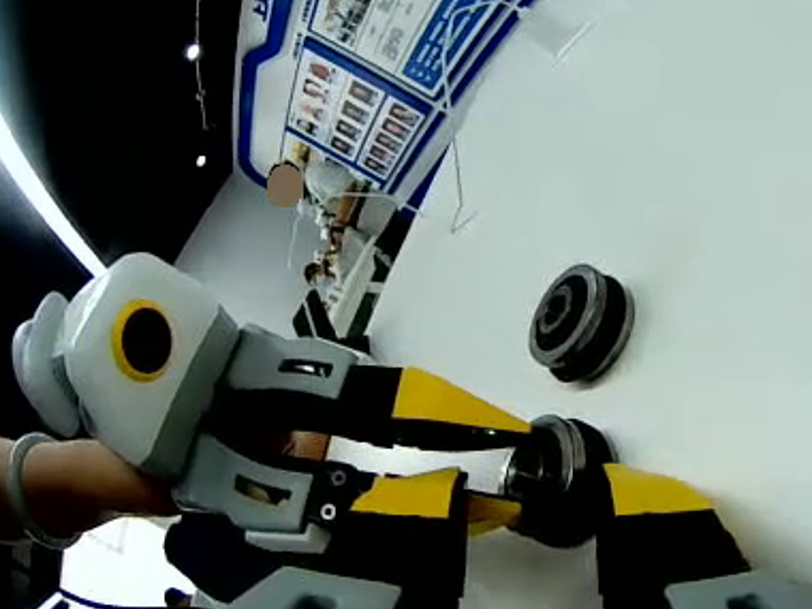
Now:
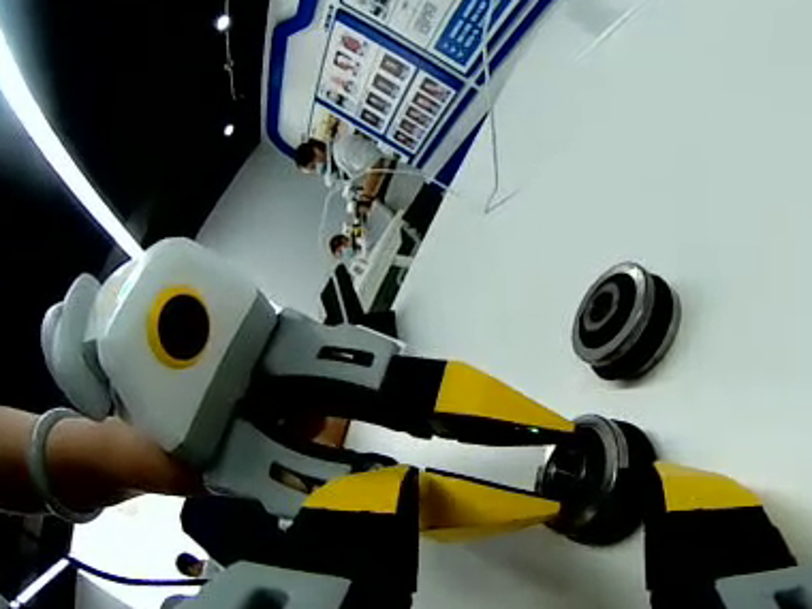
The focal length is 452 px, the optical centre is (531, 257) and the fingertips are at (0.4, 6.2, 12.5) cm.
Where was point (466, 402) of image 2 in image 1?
[422, 408]
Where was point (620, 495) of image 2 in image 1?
[576, 495]
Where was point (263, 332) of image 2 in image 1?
[226, 346]
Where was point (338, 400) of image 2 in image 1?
[300, 412]
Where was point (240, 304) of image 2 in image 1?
[202, 318]
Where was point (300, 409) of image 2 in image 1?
[263, 422]
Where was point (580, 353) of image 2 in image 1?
[536, 356]
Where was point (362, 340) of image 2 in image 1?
[321, 352]
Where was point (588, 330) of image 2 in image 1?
[543, 332]
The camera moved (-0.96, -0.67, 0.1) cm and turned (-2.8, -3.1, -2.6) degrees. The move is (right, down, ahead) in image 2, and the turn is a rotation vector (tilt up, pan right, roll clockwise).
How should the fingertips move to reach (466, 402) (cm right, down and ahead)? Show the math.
Match in image 1: (422, 408)
Lens distortion: too large to triangulate
Estimated depth ≈ 13.9 cm
Right of the camera ≈ -2.1 cm
Down from the camera ≈ 4.7 cm
Offset = (right, down, depth) - fingertips = (-2.1, 4.7, 13.9) - (0.4, 6.2, 12.5) = (-2.5, -1.5, 1.4) cm
Is that point where the fingertips would close? maybe
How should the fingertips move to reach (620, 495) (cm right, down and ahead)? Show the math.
Match in image 1: (576, 495)
Lens distortion: too large to triangulate
Estimated depth ≈ 11.5 cm
Right of the camera ≈ 2.5 cm
Down from the camera ≈ 6.8 cm
Offset = (right, down, depth) - fingertips = (2.5, 6.8, 11.5) - (0.4, 6.2, 12.5) = (2.1, 0.6, -1.0) cm
Is that point where the fingertips would close? maybe
